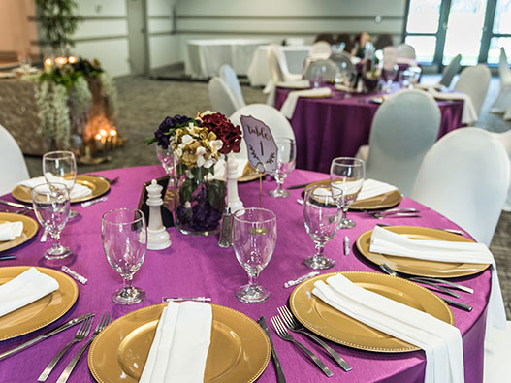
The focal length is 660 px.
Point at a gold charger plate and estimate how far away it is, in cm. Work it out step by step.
Pixel: (220, 365)
Endpoints: (88, 353), (269, 351)
Span in pixels = √((269 − 88)² + (353 − 351)²) = 181 px
Real span ≈ 29.7 cm
Depth = focal length × real span ÷ span in pixels = 660 × 29.7 ÷ 181 = 108.3 cm
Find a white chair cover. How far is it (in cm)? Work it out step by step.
Pixel: (465, 180)
Endpoints: (455, 130), (479, 241)
Span in pixels = √((479 − 455)² + (241 − 130)²) = 114 px
Real span ≈ 34.9 cm
Depth = focal length × real span ÷ span in pixels = 660 × 34.9 ÷ 114 = 202.1 cm
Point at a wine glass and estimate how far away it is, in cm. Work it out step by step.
Pixel: (125, 249)
Endpoints: (122, 207), (129, 303)
Span in pixels = √((129 − 122)² + (303 − 207)²) = 96 px
Real span ≈ 18.0 cm
Depth = focal length × real span ÷ span in pixels = 660 × 18.0 ÷ 96 = 123.8 cm
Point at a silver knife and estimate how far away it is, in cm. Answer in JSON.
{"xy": [35, 340], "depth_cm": 113.7}
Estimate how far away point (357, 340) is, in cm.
112.5
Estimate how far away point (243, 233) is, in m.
1.215
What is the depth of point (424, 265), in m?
1.403
